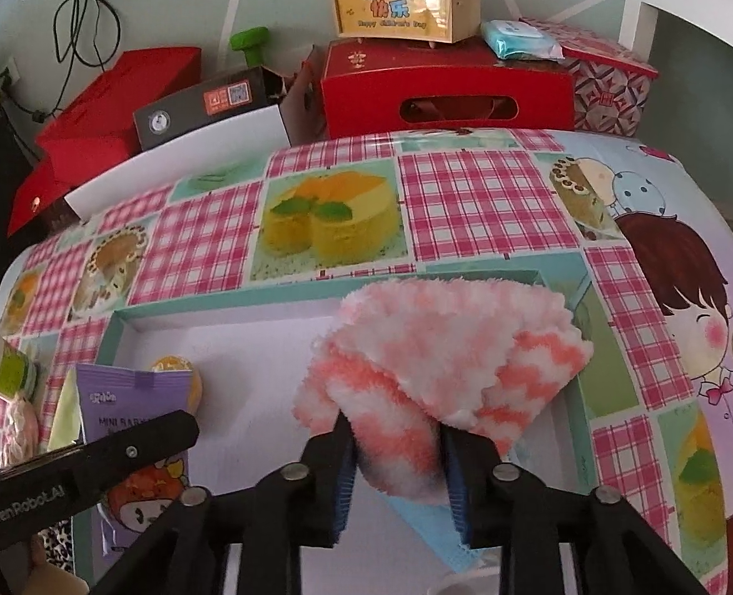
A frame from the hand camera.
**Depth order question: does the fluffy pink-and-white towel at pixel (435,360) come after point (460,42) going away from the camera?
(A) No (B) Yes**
(A)

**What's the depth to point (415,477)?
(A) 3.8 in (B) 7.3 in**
(A)

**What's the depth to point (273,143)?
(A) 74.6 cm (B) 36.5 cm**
(B)

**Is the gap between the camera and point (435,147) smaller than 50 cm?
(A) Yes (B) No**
(A)

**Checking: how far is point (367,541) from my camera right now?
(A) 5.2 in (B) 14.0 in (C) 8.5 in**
(A)

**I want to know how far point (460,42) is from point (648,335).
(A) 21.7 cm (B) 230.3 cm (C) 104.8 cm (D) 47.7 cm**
(D)

